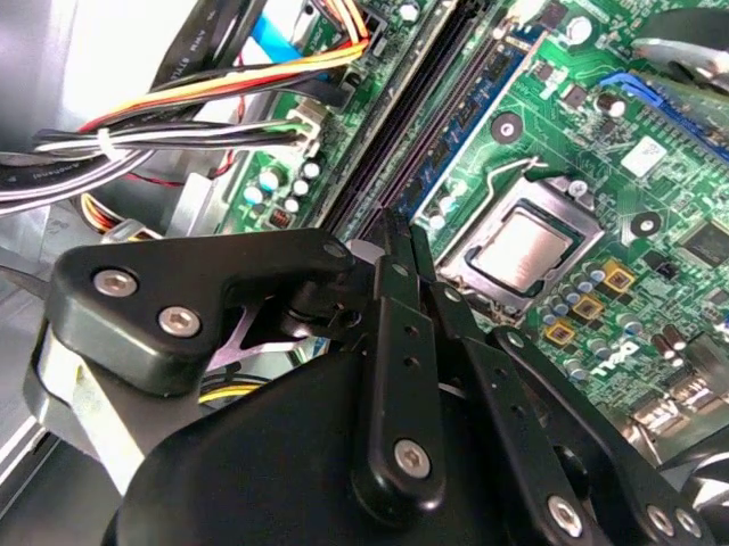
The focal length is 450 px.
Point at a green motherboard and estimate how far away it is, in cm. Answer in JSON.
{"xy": [581, 204], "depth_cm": 18.4}
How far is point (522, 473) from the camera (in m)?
0.072
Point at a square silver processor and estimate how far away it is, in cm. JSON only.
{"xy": [527, 247], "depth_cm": 19.3}
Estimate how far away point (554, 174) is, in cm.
18.0
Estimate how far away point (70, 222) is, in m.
0.174
